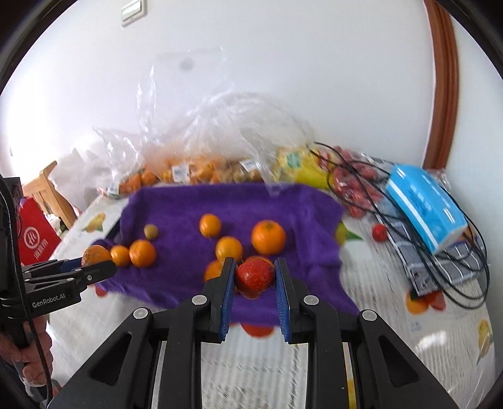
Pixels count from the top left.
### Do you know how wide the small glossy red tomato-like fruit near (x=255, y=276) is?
2.6 centimetres.

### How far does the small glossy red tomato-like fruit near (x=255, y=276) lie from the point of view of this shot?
10.5 centimetres.

